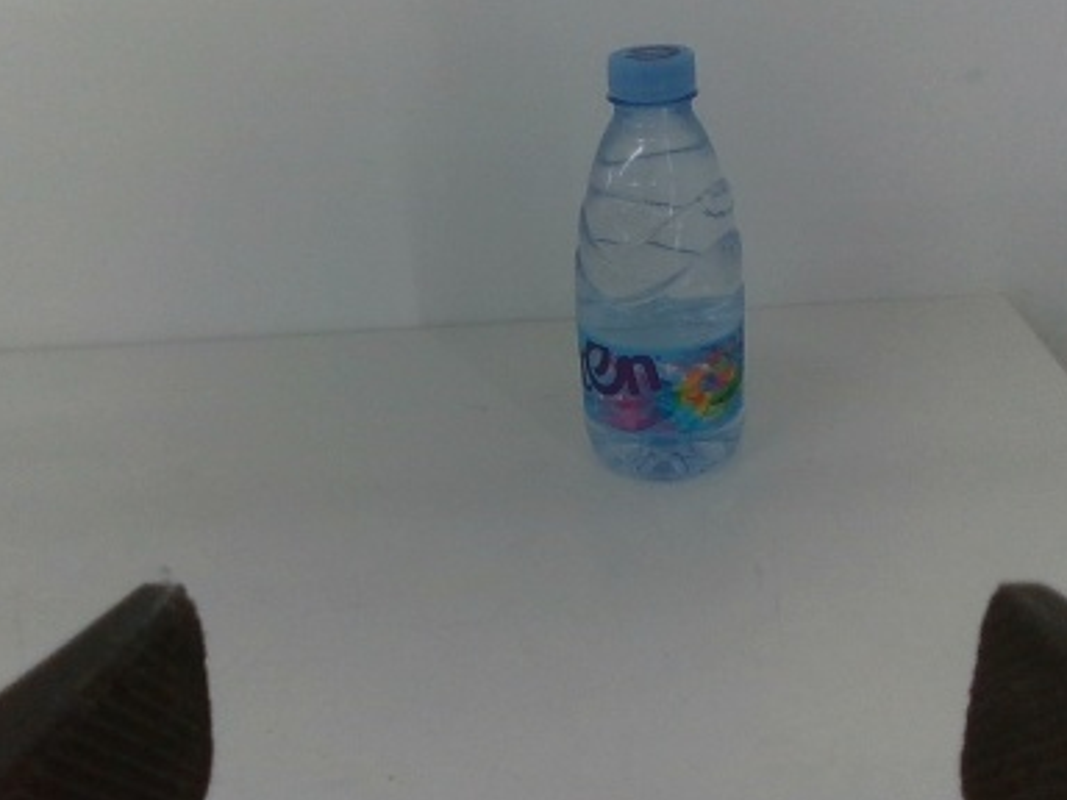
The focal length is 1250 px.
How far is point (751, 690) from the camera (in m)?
0.40
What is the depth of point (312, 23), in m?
0.59
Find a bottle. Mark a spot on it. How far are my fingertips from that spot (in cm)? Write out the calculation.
Where the fingertips would meet: at (591, 678), depth ≈ 11.9 cm
Bottle: at (662, 251), depth ≈ 46.3 cm
Ahead = object depth − fingertip depth = 46.3 − 11.9 = 34.4 cm
Right of the fingertips ≈ 4.5 cm
Down from the fingertips ≈ -6.6 cm
Straight-line distance = √(ahead² + right² + down²) = √(34.4² + 4.5² + (-6.6)²) = 35.3 cm
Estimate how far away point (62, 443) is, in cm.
57.4
